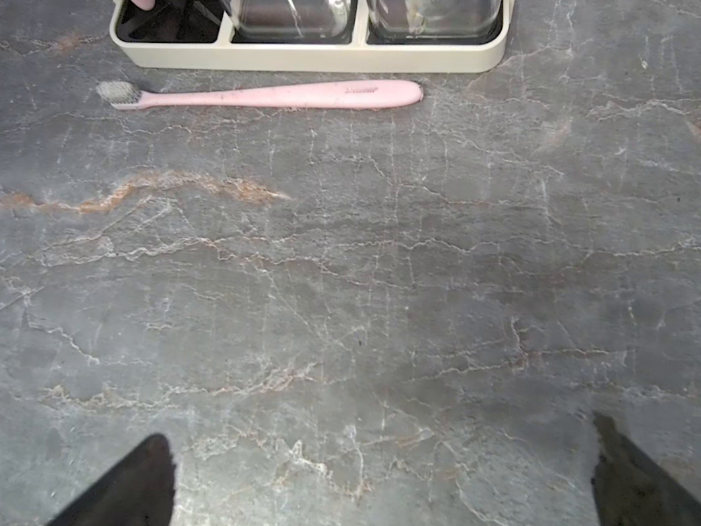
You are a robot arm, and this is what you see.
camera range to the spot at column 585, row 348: 8 in
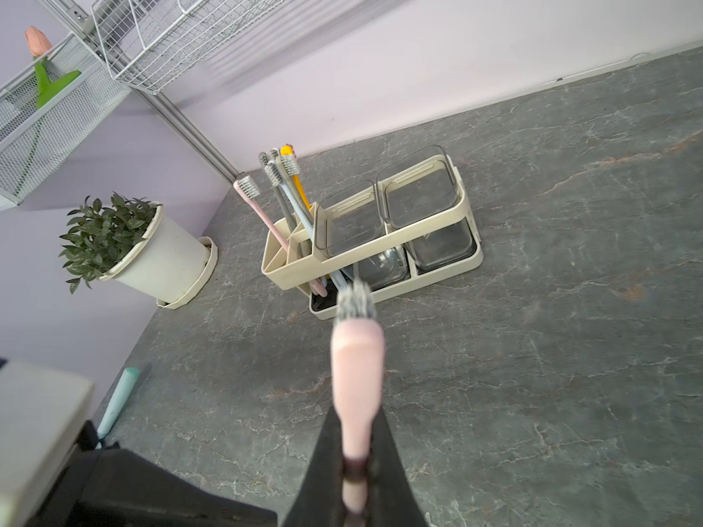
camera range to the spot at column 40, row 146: 17 in
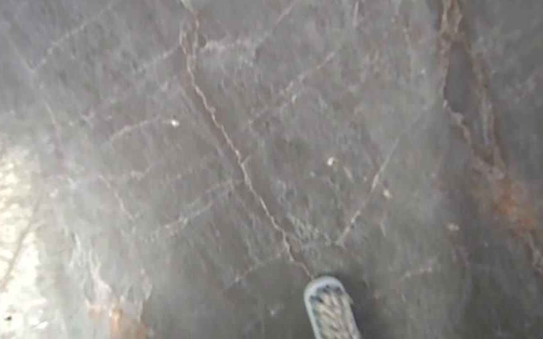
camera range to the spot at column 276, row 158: 4 in
